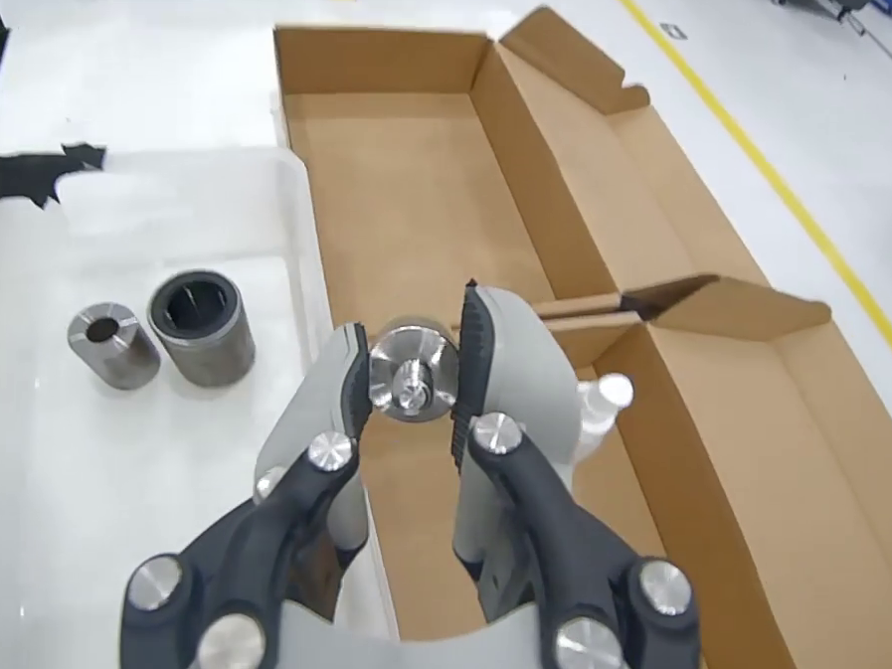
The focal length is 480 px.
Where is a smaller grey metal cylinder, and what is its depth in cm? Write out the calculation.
Position in the image: (113, 342)
Edge pixels: (81, 310), (151, 380)
Span in pixels = sqrt((151 - 81)^2 + (380 - 310)^2) = 99 px
True span ≈ 6.0 cm
Depth = focal length * true span / span in pixels = 480 * 6.0 / 99 = 29.1 cm
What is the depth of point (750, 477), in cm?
30.5
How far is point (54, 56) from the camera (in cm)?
44.4
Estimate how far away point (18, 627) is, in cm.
24.3
